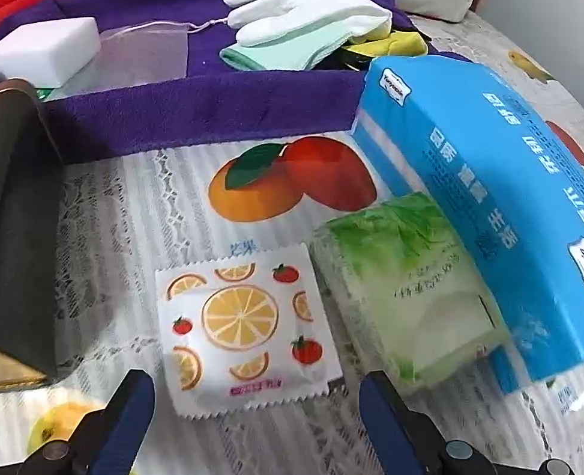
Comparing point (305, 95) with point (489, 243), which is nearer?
point (489, 243)

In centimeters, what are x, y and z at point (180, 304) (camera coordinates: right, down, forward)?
(-4.3, 2.6, 13.8)

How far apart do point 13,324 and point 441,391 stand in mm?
158

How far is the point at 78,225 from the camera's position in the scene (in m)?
0.151

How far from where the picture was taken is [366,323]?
126 millimetres

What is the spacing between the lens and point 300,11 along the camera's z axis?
0.650 feet

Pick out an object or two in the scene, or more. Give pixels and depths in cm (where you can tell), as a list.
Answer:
- fruit-print sachet (242, 327): 13.7 cm
- blue tissue pack (503, 207): 11.8 cm
- green wipes pack (407, 285): 12.9 cm
- clear mesh pouch (143, 50)
- purple towel (203, 104): 16.9 cm
- white sponge (41, 50): 16.8 cm

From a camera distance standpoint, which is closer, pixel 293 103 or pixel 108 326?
pixel 108 326

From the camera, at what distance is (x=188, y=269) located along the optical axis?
147 millimetres

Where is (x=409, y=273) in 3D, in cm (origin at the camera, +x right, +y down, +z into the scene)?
(4.3, 1.2, 13.1)

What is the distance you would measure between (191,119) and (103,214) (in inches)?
2.49

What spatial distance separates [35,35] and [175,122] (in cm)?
14.0

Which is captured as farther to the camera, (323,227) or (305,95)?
(305,95)

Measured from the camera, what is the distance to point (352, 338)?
140 mm

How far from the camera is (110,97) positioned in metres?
0.150

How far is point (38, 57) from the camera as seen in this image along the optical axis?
0.168 meters

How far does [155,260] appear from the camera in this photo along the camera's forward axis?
148mm

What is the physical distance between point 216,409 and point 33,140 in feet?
0.432
